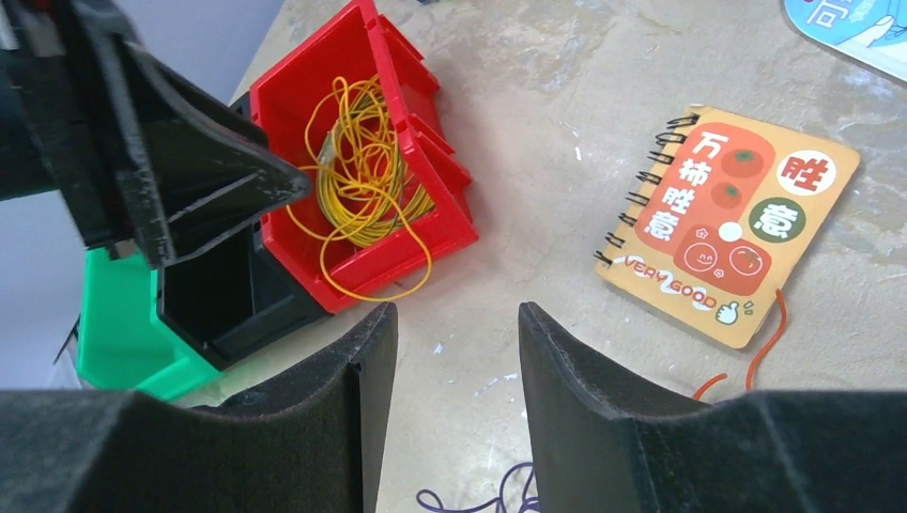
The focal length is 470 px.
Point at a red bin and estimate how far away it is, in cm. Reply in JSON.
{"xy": [357, 48], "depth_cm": 33.2}
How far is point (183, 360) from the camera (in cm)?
37.0
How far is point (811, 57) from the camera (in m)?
0.231
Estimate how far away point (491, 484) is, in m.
0.263
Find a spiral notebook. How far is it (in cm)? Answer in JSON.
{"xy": [744, 182], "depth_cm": 22.3}
